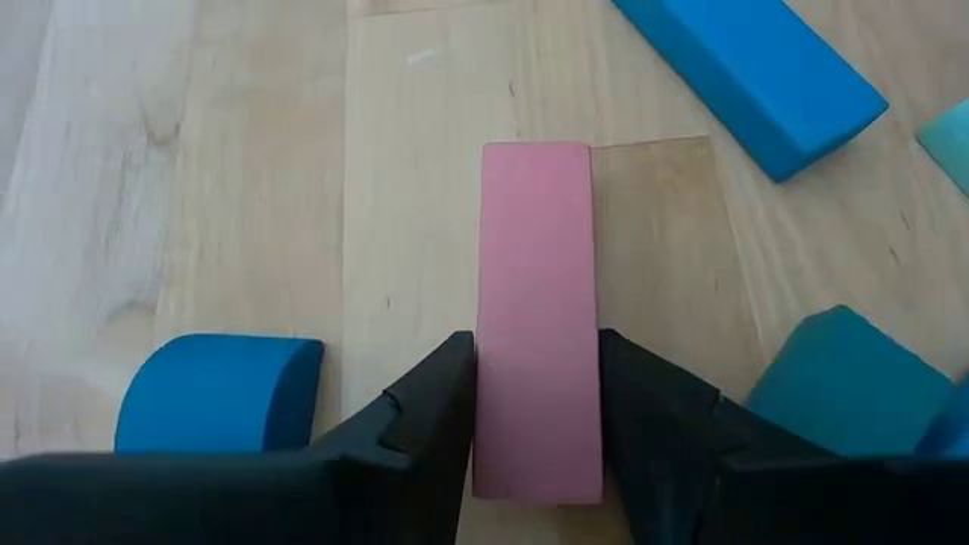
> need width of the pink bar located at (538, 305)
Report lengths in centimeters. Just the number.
2.4
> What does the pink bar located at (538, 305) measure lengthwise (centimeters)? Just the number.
7.4
